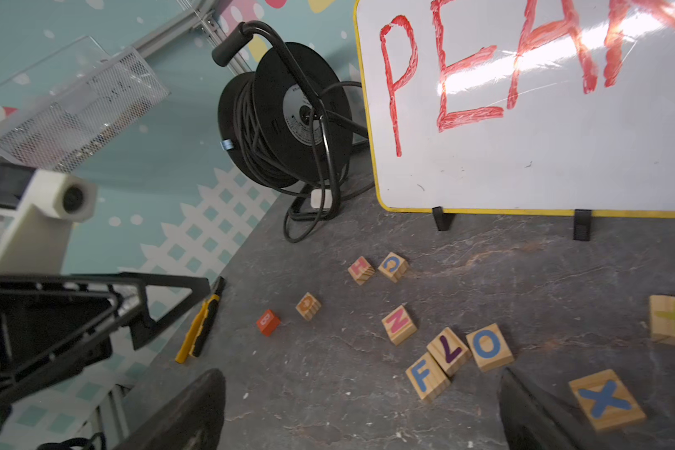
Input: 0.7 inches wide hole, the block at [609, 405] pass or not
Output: no
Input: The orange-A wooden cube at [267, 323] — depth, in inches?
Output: I'd estimate 17.4 inches.
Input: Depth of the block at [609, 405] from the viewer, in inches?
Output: It's about 7.5 inches away.
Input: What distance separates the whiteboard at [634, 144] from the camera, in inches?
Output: Approximately 9.4 inches.
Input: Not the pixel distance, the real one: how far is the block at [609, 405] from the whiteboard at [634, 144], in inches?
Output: Close to 7.8 inches.
